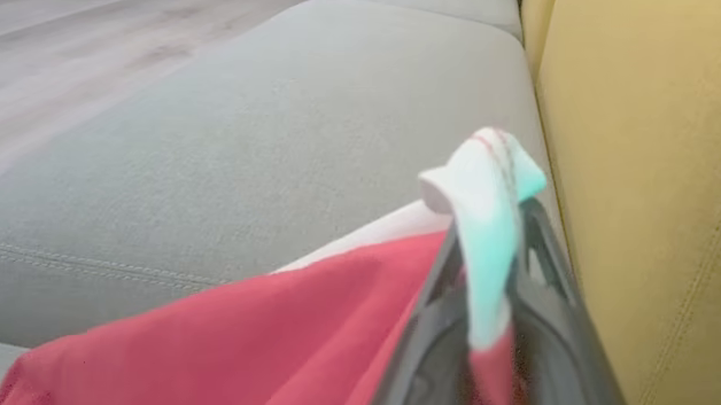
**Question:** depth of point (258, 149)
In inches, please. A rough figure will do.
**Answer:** 24 inches

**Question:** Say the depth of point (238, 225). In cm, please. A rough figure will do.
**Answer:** 52 centimetres

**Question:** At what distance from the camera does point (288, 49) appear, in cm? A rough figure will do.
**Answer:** 93 centimetres

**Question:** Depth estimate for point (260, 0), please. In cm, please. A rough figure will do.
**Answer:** 277 centimetres

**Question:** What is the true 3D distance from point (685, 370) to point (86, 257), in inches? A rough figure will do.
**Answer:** 18 inches

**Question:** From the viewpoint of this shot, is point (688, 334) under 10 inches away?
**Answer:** No

